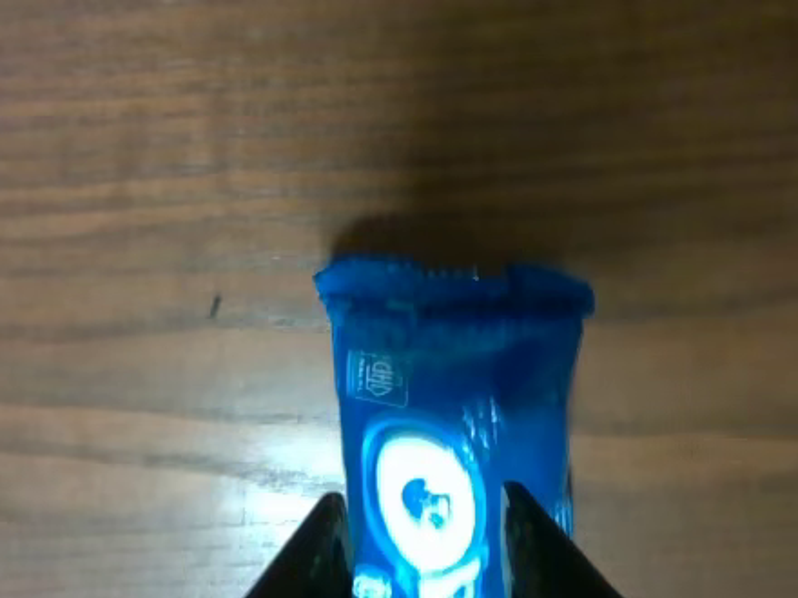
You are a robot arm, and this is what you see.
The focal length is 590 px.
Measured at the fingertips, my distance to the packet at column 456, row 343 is 3.8 cm.
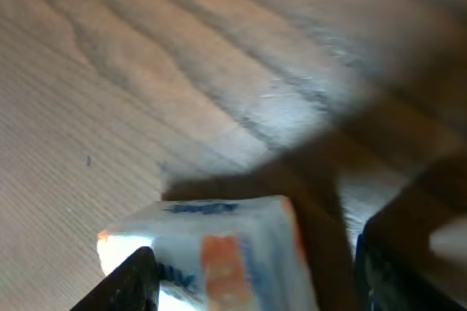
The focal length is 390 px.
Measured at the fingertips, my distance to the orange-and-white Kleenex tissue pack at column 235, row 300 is 0.8 cm.
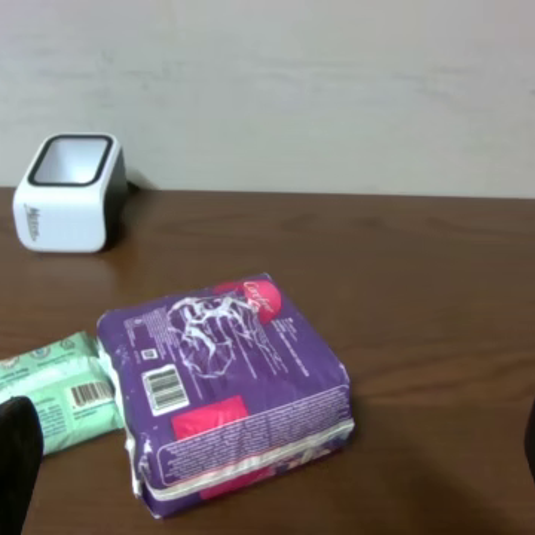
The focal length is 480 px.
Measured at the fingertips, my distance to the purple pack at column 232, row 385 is 15.0 cm.
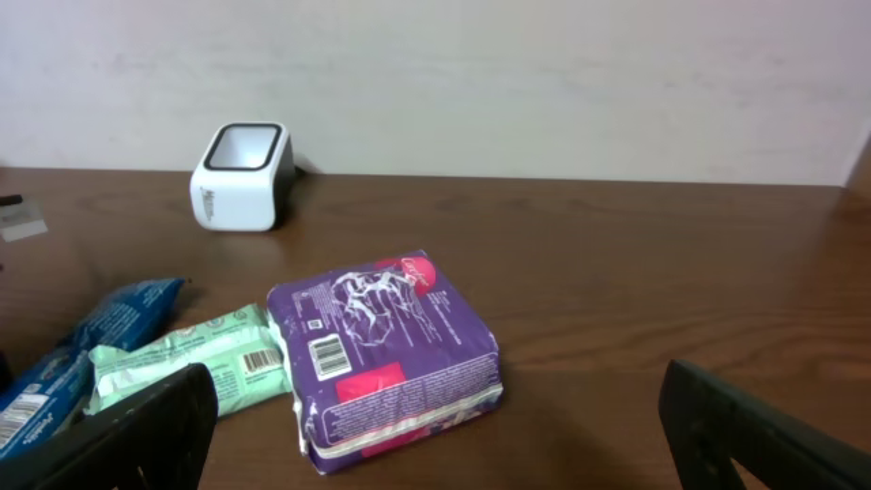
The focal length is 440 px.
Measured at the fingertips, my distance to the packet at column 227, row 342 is 23.9 cm.
